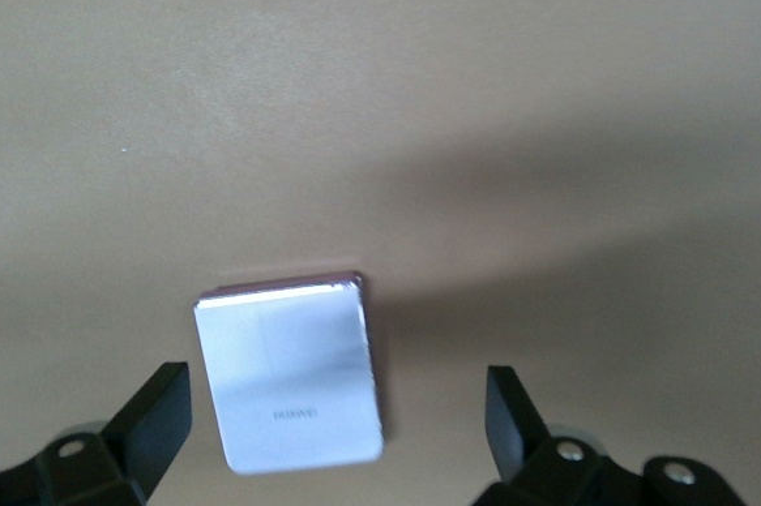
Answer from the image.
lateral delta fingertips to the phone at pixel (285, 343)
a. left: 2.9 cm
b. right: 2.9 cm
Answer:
a. left: 2.9 cm
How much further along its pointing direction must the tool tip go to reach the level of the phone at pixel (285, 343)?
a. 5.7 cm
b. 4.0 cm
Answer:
a. 5.7 cm
